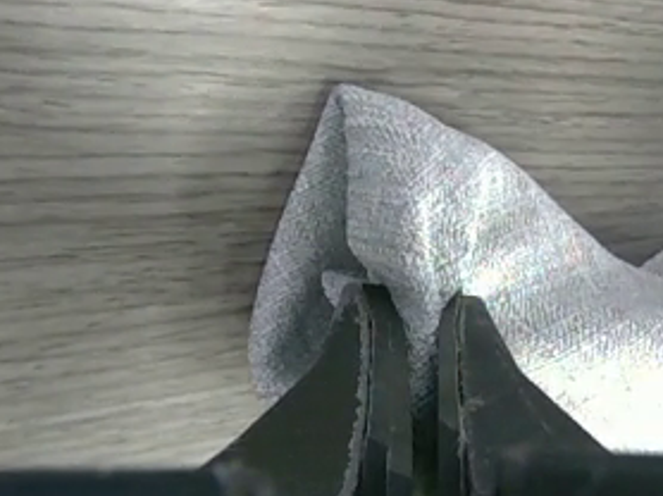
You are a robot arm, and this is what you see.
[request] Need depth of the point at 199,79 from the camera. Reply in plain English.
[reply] Maybe 14.8 centimeters.
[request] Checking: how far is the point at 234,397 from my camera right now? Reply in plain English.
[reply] I'd say 16.9 centimeters.
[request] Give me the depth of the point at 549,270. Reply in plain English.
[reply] It's about 16.3 centimeters away.
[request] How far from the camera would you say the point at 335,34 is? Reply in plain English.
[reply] It's about 15.7 centimeters away.
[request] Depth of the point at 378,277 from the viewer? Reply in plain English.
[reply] Somewhere near 14.4 centimeters.
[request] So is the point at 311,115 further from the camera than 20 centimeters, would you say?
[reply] no
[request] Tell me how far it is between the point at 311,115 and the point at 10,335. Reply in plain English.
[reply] I get 5.8 centimeters.
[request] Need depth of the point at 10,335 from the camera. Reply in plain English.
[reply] Close to 14.7 centimeters.
